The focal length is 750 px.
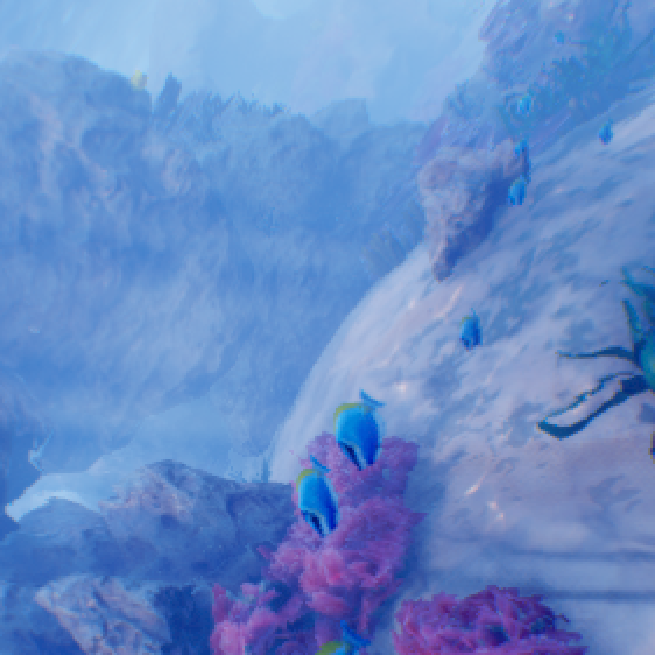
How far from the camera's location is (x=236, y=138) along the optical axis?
16.9m

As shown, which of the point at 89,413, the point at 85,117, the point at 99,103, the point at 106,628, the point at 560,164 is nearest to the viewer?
the point at 106,628

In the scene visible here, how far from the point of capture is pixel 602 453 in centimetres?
643

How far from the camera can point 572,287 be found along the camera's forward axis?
8088mm

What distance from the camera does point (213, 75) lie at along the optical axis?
112ft

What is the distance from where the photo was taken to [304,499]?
464 cm

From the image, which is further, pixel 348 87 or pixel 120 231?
pixel 348 87

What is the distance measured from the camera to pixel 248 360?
16333 millimetres

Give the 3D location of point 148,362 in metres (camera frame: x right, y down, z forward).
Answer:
(-3.88, 0.81, 15.90)

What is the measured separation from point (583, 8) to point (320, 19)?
807 inches

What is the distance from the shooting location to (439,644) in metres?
5.46

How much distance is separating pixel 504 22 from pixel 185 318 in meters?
8.01

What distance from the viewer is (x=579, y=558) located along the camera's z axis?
569 cm

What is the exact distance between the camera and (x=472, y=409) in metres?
7.98

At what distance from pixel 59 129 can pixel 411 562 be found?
11.4 metres

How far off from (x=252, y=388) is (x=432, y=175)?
6768 mm

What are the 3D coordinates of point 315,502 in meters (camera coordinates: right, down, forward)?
(-0.08, 1.14, 4.71)

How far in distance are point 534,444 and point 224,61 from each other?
30.7m

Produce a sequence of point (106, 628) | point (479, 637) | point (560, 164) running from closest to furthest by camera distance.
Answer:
point (479, 637)
point (106, 628)
point (560, 164)

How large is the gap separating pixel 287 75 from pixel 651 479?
106 ft

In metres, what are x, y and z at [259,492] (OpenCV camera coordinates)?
(-0.92, 2.26, 9.83)

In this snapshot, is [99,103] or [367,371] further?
[99,103]

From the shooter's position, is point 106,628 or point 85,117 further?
point 85,117
